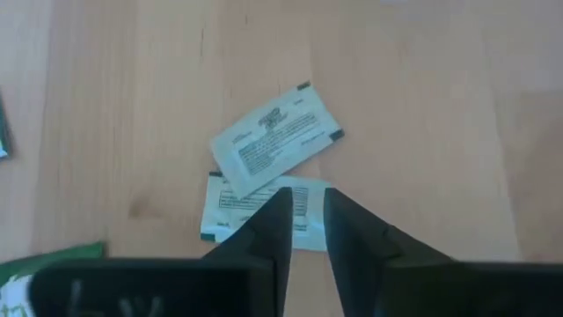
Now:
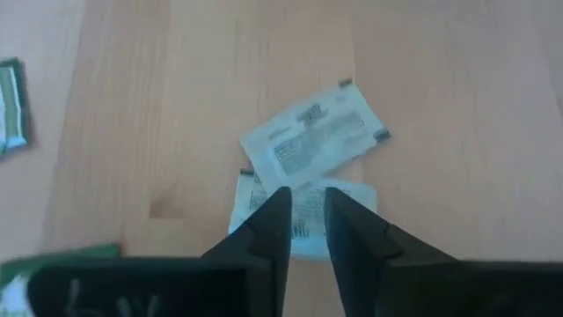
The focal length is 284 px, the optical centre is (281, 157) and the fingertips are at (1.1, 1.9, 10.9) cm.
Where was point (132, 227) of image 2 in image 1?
[114, 227]
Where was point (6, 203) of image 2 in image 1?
out of view
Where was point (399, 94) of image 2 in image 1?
[353, 95]
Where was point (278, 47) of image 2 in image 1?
[240, 54]
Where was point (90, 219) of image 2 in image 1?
[75, 222]
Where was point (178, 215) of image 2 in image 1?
[155, 215]
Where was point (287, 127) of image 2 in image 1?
[249, 130]
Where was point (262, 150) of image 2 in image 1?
[228, 152]
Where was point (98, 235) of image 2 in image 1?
[84, 236]
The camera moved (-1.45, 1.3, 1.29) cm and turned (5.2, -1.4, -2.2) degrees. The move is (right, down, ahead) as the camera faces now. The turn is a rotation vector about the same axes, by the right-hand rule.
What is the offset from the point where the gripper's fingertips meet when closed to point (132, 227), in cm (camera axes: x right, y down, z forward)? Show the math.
In image 1: (114, 227)
Lens distortion: small
With the camera's turn undone = (114, 227) rotated by (-5.2, 1.4, 2.2) degrees = (116, 247)
Shift in y = 247 - 227 = 20 px
Pixels from centre = 247 - 157 = 90 px
Depth = (focal length * move down - pixels from centre * move ahead) / shift = (284 * 1.3 - 90 * 1.29) / 20 = (369.2 - 116.1) / 20 = 253.1 / 20 = 12.7 cm
Right of the camera = (x - centre x) * depth / focal length = (132 - 281) * 12.7 / 284 = -6.7 cm
Down from the camera = (y - centre y) * depth / focal length = (227 - 157) * 12.7 / 284 = 3.1 cm
From the fingertips = (right, down, depth) - fingertips = (-6.7, 3.1, 12.7) - (1.1, 1.9, 10.9) = (-7.8, 1.2, 1.8) cm
Between the fingers? no
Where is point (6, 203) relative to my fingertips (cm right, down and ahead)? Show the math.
In image 1: out of view, so can't triangulate
Depth by eye: about 12.7 cm
Right of the camera = (x - centre x) * depth / focal length = (6 - 281) * 12.7 / 284 = -12.3 cm
Down from the camera = (y - centre y) * depth / focal length = (203 - 157) * 12.7 / 284 = 2.1 cm
From the fingertips = (right, down, depth) - fingertips = (-12.3, 2.1, 12.7) - (1.1, 1.9, 10.9) = (-13.4, 0.2, 1.8) cm
Between the fingers? no
